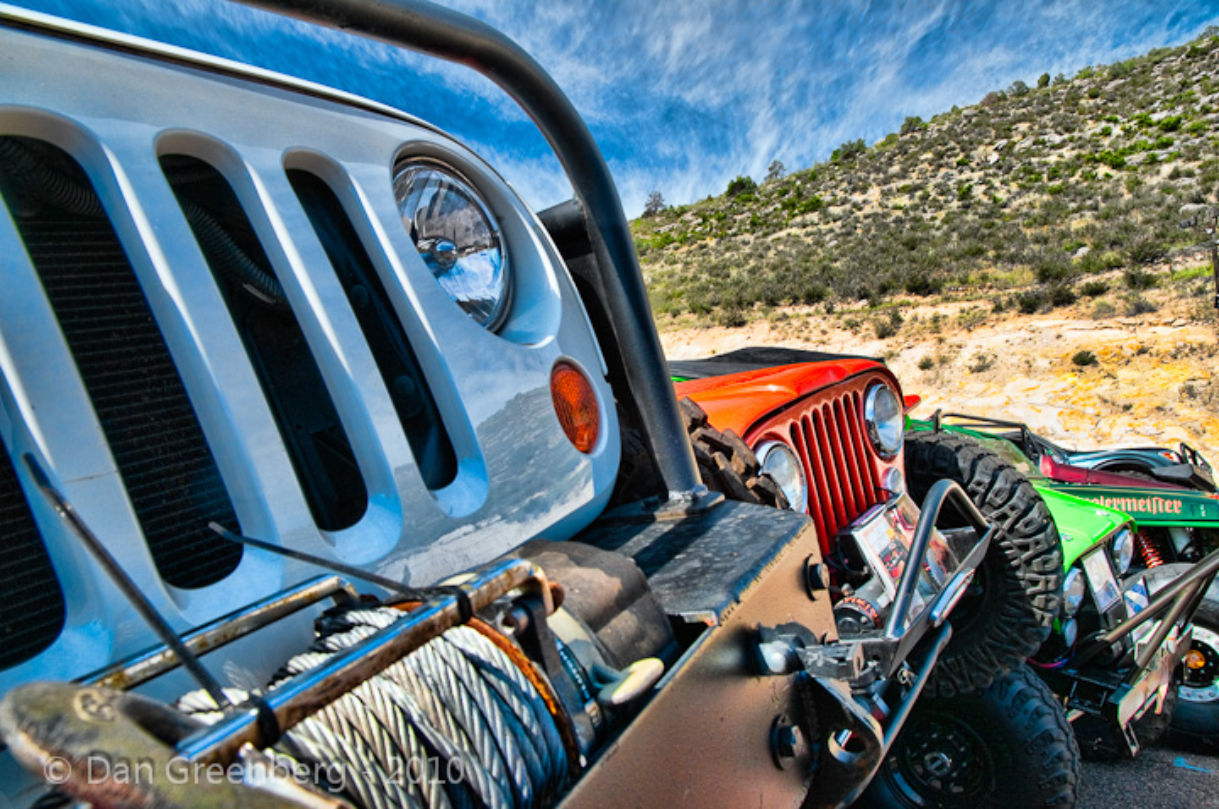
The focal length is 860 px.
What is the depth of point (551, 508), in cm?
77.2
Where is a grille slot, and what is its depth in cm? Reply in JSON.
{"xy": [273, 344], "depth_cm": 73.4}
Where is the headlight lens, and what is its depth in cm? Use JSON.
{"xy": [456, 237], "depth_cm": 80.5}
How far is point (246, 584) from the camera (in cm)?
60.5
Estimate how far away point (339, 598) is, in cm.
61.1
